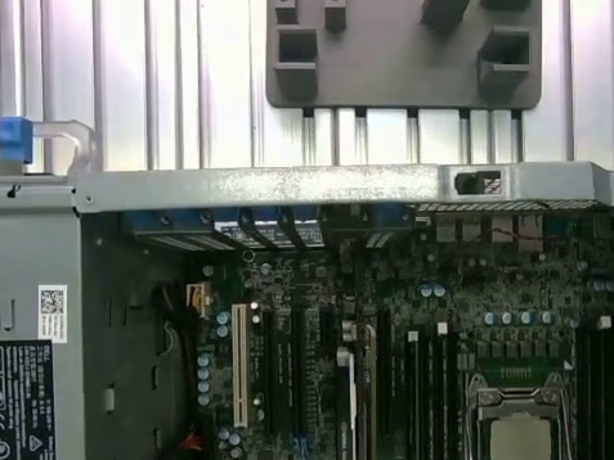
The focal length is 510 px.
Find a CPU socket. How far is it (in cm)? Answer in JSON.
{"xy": [516, 428], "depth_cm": 36.1}
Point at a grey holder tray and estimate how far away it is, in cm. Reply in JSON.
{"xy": [397, 45], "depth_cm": 38.1}
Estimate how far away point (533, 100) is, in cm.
38.4
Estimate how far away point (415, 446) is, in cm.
36.7
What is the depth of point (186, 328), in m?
0.36
